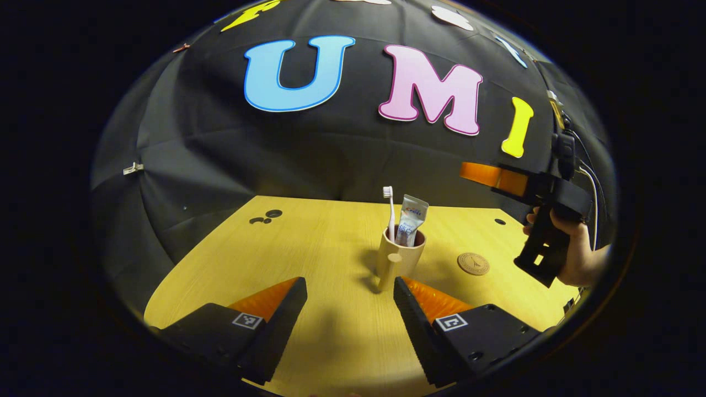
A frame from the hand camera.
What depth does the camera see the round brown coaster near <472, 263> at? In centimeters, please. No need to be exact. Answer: 31 cm
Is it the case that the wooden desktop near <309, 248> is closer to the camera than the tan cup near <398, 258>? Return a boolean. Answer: false
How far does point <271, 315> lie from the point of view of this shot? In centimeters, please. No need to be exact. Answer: 8 cm
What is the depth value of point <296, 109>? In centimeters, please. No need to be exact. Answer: 39 cm
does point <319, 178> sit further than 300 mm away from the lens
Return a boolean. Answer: true
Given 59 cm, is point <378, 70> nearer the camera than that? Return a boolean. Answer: true
